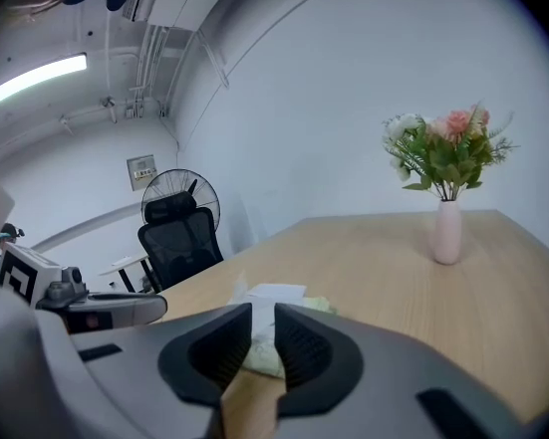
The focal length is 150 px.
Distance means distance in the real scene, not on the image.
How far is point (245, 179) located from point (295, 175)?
521 millimetres

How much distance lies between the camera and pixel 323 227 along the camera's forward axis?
25.78 inches

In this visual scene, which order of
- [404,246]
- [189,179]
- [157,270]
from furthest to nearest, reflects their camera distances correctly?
[189,179] → [157,270] → [404,246]

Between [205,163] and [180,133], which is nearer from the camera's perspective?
[205,163]

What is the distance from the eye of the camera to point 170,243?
2.819 ft

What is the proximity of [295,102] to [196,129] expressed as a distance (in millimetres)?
1469

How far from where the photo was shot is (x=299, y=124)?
804mm

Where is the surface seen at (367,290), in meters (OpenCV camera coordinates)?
(0.167, 0.123, 0.227)

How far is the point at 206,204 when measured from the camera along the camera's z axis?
126.3cm

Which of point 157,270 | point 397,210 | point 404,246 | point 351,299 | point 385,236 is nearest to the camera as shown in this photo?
point 351,299

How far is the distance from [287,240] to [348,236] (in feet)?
0.782

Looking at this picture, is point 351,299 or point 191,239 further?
point 191,239

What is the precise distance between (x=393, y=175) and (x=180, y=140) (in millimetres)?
2787

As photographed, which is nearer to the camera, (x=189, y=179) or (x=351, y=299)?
(x=351, y=299)

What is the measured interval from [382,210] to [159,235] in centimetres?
128.8

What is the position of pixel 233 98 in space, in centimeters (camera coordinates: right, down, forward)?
(-33.3, -104.0, 107.6)

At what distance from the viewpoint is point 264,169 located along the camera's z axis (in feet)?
3.606

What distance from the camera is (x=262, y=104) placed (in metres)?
0.920

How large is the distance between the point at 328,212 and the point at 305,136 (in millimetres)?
455

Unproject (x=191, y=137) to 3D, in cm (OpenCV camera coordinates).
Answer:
(-111.8, -114.4, 178.8)

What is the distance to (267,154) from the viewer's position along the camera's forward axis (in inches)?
40.73

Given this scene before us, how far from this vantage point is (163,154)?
7.058 feet

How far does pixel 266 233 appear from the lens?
4.260 feet
